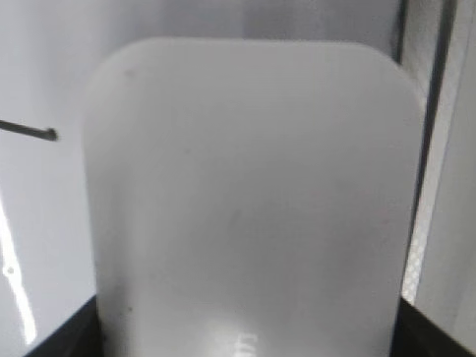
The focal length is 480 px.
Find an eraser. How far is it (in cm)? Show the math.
Location: (246, 226)
Endpoints: (94, 255), (403, 255)
Span in pixels = 403 - 94 = 309 px
Real span ≈ 6.1 cm
Depth = focal length · real span / span in pixels = 480 · 6.1 / 309 = 9.5 cm
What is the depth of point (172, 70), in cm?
8.5
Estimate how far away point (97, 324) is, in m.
0.099
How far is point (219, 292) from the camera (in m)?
0.097
